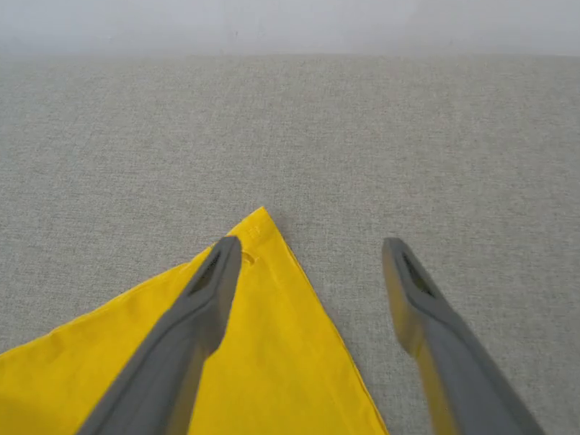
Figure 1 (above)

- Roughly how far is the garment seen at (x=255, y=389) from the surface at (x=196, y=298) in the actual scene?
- roughly 13.6 cm
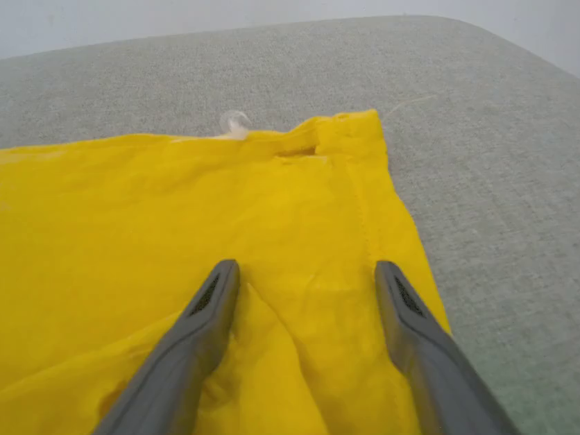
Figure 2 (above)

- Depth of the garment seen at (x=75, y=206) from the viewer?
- roughly 12.1 cm
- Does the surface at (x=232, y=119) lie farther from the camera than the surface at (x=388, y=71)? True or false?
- false
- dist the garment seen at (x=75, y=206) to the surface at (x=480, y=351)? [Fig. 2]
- roughly 13.6 cm
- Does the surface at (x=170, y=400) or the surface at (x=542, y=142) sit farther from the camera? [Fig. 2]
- the surface at (x=542, y=142)
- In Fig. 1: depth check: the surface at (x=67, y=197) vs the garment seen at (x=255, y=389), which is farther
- the surface at (x=67, y=197)
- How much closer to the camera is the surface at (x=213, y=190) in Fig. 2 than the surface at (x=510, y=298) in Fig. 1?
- 8.1 cm
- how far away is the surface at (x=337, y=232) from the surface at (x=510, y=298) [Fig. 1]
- roughly 11.2 cm
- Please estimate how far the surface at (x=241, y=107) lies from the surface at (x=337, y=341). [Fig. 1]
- roughly 20.2 cm
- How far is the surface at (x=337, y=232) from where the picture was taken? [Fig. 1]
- roughly 23.4 cm
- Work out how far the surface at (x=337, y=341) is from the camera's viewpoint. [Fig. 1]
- roughly 20.2 cm
